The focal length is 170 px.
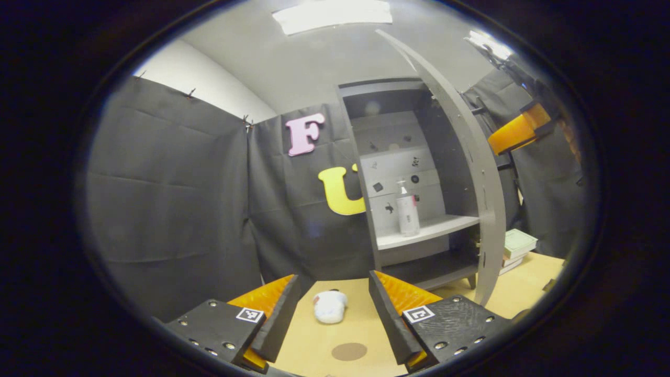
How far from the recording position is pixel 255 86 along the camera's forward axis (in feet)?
7.433

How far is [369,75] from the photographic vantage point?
2202mm

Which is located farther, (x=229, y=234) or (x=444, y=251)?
(x=229, y=234)

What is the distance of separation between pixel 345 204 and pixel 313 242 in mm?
357

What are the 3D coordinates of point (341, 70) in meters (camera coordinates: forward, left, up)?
(2.139, -0.109, 2.290)

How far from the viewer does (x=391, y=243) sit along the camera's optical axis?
0.495 meters

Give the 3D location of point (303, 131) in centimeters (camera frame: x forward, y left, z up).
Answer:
(125.9, 25.2, 53.4)

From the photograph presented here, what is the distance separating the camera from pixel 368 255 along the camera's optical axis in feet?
3.157

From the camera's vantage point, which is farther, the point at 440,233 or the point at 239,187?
the point at 239,187

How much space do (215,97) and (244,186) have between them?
1559mm

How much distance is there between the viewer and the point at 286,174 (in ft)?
3.879

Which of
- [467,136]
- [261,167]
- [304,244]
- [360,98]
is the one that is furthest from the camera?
[261,167]

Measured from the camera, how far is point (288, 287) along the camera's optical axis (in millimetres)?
117

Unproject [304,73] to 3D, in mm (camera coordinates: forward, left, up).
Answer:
(2173, 517, 2261)

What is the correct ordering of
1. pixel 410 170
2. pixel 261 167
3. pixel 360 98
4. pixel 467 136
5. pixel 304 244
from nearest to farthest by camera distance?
pixel 467 136
pixel 360 98
pixel 410 170
pixel 304 244
pixel 261 167

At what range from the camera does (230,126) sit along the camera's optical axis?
3.910 feet

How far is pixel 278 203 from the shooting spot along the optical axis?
1.133 metres

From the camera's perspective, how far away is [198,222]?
2.376ft

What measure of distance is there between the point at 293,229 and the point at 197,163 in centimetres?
84.6

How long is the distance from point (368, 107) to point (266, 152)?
0.919 m

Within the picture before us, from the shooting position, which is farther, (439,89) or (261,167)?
(261,167)

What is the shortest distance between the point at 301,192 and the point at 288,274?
688 mm

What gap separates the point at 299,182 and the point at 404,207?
0.794 metres
